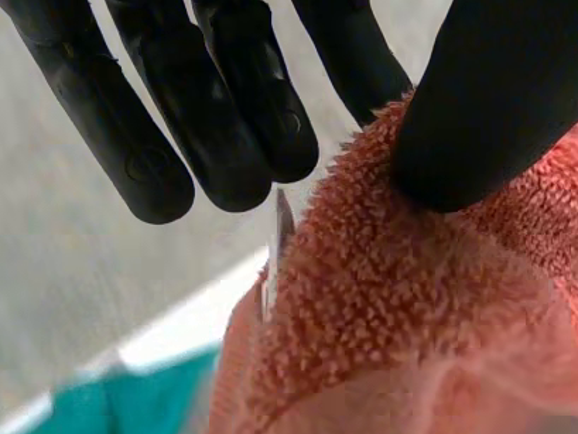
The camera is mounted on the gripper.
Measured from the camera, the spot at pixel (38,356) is 667 millimetres away.
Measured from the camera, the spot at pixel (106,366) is 658 millimetres away.
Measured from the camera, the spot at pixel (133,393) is 527 millimetres away.
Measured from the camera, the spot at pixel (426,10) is 728 millimetres away.
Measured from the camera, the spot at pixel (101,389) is 535 millimetres away.
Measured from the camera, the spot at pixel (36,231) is 630 millimetres away.
